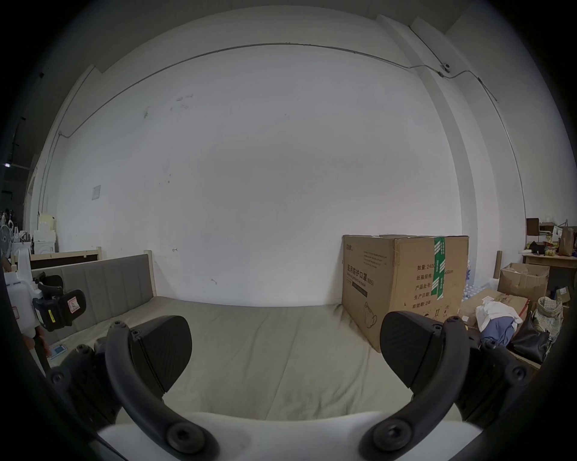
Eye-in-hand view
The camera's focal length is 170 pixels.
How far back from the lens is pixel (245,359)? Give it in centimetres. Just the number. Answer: 55
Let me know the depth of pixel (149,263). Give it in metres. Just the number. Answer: 1.07
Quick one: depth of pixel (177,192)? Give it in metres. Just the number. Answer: 1.13
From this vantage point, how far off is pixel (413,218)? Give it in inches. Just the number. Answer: 46
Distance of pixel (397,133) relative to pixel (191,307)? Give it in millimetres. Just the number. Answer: 2181
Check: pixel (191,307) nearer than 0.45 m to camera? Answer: No.
